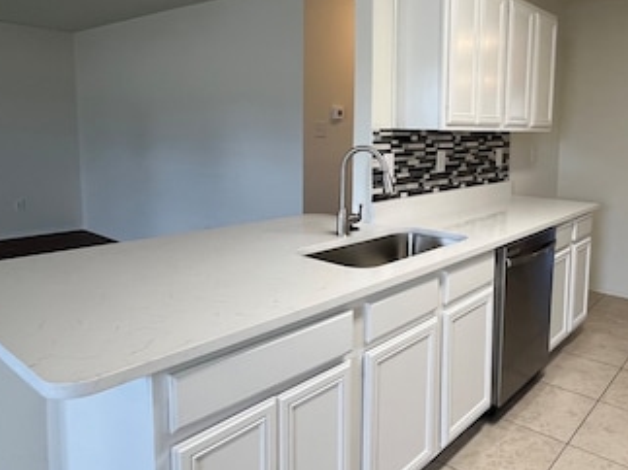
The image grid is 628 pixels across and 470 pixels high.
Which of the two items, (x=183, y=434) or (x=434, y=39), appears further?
(x=434, y=39)

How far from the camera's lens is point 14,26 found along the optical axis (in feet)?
20.4

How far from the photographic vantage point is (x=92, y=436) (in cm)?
149

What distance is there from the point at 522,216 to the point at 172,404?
2.15m

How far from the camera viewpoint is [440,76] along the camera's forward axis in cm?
227

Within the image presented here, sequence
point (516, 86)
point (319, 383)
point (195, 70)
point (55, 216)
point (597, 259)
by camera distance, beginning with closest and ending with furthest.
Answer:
1. point (319, 383)
2. point (516, 86)
3. point (597, 259)
4. point (195, 70)
5. point (55, 216)

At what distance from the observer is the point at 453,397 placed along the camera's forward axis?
2.09 metres

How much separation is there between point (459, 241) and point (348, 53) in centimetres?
252

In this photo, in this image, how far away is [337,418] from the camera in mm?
1587

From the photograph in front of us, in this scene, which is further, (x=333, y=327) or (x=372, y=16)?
(x=372, y=16)

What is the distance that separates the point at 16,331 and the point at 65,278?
42 centimetres

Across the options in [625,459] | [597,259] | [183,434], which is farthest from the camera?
[597,259]

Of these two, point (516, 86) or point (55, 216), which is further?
point (55, 216)

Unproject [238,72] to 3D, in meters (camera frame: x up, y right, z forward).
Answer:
(1.41, -0.61, 4.48)

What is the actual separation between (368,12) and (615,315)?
9.30ft

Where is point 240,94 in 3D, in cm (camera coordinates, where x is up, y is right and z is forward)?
(122, -59, 448)

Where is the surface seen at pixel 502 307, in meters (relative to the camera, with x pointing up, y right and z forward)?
(-0.32, 0.86, 2.25)

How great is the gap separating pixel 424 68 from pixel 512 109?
76 cm

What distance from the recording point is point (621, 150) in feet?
12.3

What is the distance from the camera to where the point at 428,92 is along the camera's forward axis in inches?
92.1

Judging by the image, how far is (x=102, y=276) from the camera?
5.74 ft

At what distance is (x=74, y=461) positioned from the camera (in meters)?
1.60

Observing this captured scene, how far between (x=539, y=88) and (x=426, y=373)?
6.69 feet
